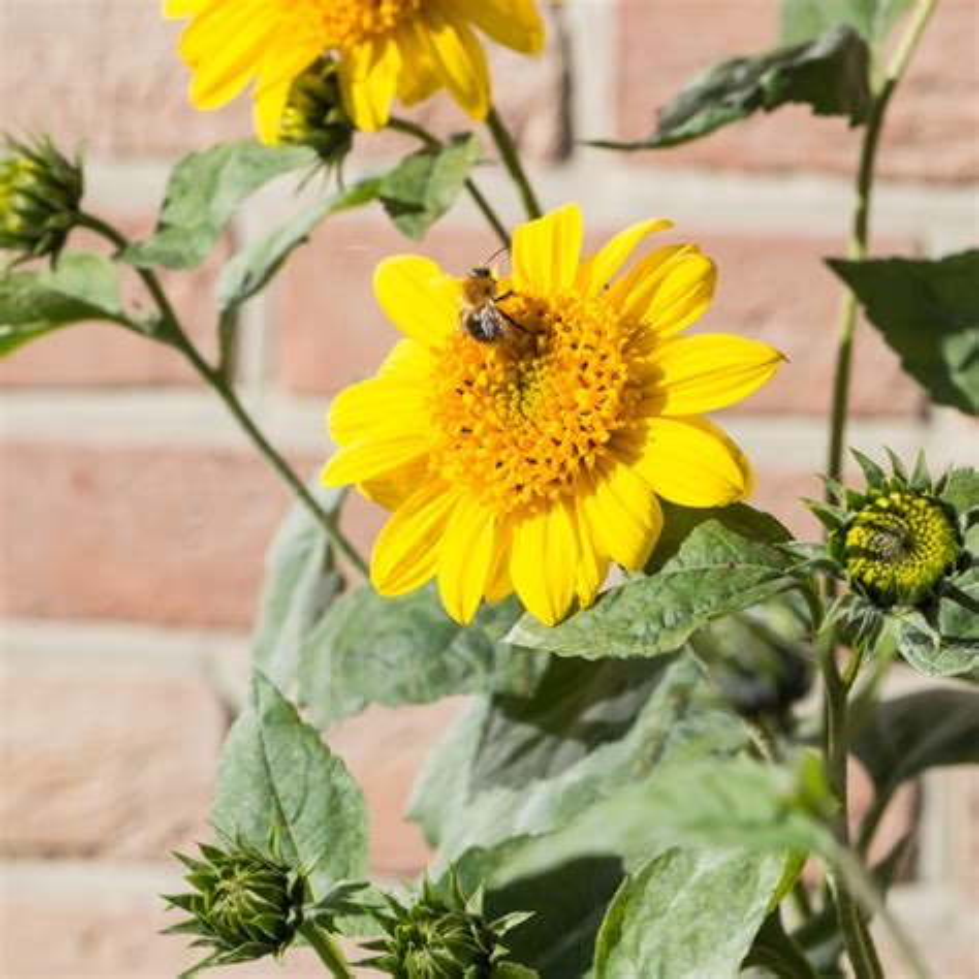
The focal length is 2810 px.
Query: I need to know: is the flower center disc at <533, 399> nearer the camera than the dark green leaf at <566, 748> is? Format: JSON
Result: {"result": true}
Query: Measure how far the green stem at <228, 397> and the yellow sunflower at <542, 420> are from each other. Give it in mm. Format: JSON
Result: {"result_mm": 123}
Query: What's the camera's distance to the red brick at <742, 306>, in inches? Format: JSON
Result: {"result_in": 32.2}
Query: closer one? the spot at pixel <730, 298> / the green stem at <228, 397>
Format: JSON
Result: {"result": "green stem at <228, 397>"}
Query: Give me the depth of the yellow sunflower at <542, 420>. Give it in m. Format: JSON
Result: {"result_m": 0.455}
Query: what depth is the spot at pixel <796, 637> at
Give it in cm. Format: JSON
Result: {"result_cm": 49.0}
